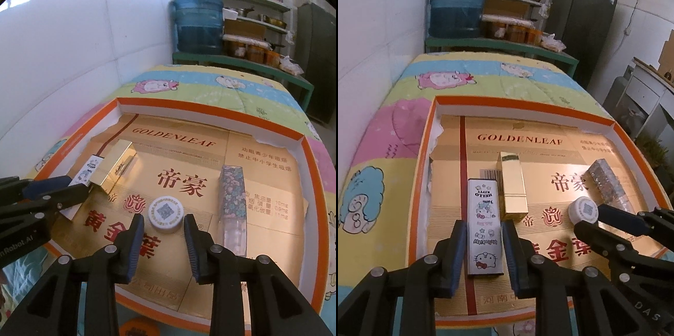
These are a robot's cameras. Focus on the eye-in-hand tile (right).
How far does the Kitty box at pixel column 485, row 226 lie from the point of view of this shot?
about 12 centimeters

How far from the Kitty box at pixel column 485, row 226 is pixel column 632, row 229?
about 13 centimeters

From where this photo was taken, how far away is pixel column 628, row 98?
about 113 centimeters

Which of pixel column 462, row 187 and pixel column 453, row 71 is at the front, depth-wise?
pixel column 462, row 187

